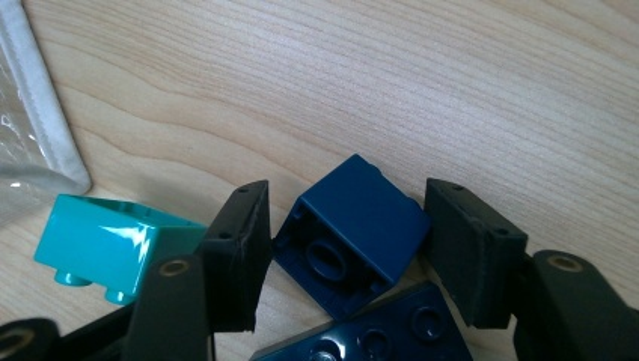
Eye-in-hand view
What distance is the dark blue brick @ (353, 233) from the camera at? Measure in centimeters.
7.7 cm
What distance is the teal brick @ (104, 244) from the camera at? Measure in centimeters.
8.4 cm
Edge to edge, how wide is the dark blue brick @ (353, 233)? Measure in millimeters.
30 mm
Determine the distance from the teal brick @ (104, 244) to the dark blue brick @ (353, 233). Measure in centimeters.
6.4 cm
